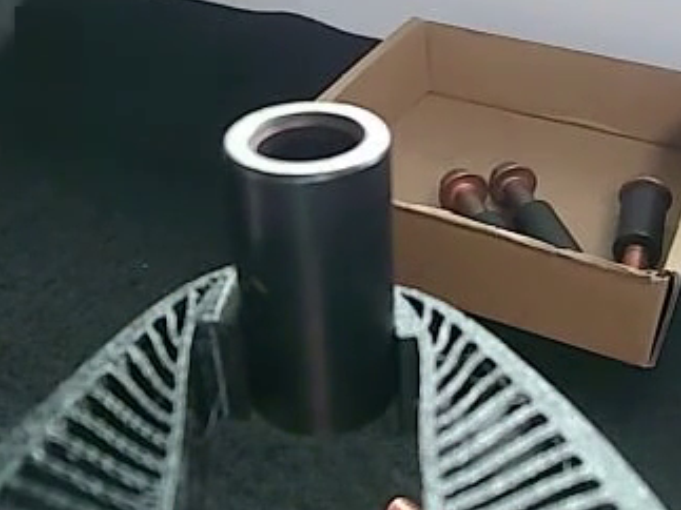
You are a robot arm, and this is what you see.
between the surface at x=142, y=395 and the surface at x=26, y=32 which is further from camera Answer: the surface at x=26, y=32
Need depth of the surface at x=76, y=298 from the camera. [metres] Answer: 0.366 metres
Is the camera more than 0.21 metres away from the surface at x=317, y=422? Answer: no
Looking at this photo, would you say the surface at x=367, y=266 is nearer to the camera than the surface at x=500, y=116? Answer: yes
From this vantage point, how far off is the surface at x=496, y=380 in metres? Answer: 0.112 metres
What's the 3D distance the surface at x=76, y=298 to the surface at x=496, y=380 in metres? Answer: 0.280 metres
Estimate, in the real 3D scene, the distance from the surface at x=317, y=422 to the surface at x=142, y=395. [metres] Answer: 0.026 metres
